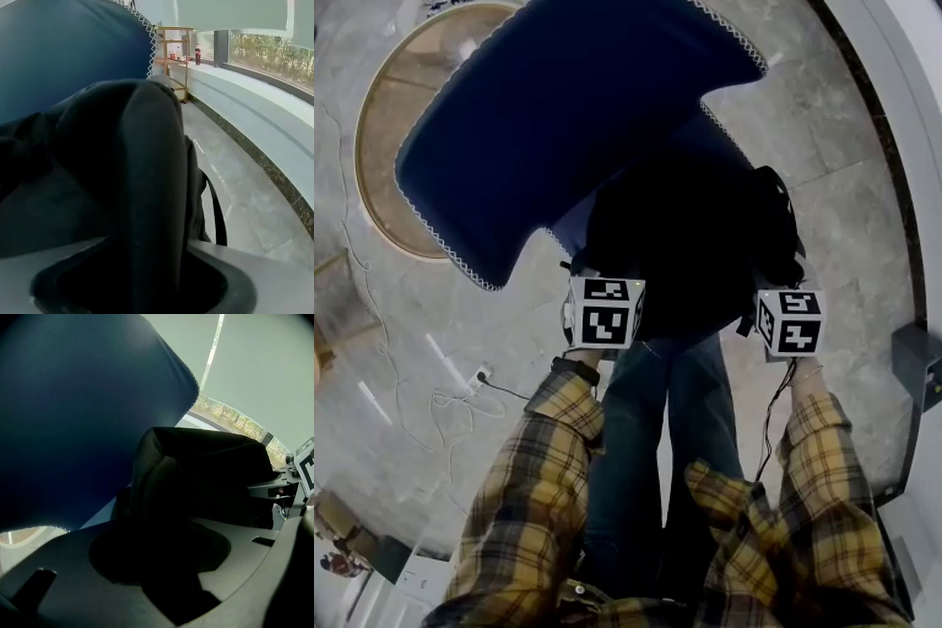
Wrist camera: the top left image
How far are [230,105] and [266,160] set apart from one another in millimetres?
455

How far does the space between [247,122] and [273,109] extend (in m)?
0.233

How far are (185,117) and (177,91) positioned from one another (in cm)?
39.5

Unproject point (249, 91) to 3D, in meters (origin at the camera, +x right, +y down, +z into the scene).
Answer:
(0.541, -0.377, 0.741)

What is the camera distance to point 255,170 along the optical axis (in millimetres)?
790

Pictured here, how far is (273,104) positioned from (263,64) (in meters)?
0.645

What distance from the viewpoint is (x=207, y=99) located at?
1269 millimetres

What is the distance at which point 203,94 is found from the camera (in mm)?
1304

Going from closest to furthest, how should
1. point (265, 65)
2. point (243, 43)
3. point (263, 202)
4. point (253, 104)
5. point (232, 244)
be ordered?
point (232, 244) < point (263, 202) < point (253, 104) < point (265, 65) < point (243, 43)

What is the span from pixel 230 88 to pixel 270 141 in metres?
0.449

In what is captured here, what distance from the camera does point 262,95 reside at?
666 millimetres

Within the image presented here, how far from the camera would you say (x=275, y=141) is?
645mm

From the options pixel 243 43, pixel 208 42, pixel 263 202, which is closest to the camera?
pixel 263 202

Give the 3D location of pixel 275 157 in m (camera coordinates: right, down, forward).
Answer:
(0.633, -0.003, 0.665)

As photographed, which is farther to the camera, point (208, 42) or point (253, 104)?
point (208, 42)

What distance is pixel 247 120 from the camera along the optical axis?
0.842 metres

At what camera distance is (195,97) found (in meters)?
1.507

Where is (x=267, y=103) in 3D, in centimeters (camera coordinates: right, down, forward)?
(57.0, -27.7, 64.1)

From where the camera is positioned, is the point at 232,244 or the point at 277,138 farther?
the point at 277,138

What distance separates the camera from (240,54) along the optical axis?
112.7cm

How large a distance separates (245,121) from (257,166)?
0.288 m

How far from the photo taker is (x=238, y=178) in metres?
0.765
